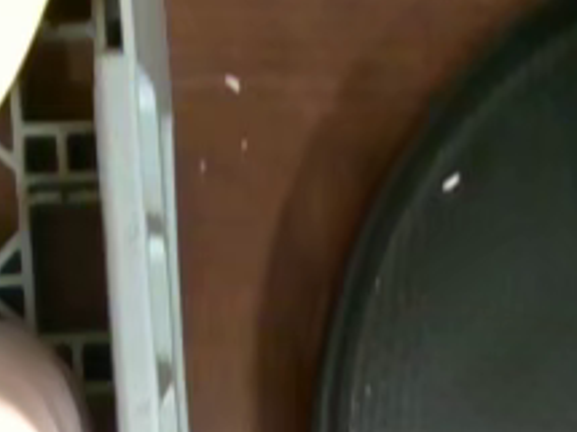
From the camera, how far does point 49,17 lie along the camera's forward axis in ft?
0.931

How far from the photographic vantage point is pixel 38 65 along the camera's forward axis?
0.941ft

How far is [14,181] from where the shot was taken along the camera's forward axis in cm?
28.2

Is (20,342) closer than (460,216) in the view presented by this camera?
Yes

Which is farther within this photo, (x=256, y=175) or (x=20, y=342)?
(x=256, y=175)

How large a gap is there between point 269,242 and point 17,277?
0.084 m

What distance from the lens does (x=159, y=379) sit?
0.226m

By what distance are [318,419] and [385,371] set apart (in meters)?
0.029

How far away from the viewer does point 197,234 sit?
295mm

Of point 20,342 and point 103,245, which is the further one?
point 103,245

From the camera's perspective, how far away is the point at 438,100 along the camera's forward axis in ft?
0.980

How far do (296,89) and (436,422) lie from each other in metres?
0.124

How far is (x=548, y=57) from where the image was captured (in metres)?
0.307

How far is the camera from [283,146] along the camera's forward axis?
30.0 centimetres

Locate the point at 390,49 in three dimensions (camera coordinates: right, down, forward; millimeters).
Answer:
(35, -57, 305)

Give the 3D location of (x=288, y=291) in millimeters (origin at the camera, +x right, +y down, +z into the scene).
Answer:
(0, 26, 298)

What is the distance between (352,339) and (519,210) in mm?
73

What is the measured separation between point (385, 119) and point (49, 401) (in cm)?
15.1

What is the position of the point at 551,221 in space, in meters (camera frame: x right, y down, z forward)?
(0.091, 0.002, 0.305)

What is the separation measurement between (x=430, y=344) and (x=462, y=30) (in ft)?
0.358

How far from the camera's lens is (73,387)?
25.6 cm
